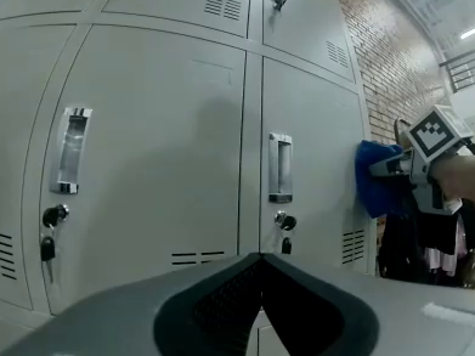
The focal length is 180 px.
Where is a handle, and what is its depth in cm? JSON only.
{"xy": [280, 146], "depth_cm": 28.7}
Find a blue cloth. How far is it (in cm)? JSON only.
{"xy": [382, 196], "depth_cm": 31.7}
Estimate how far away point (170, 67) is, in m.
0.230
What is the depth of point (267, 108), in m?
0.288
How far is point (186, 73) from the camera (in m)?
0.238
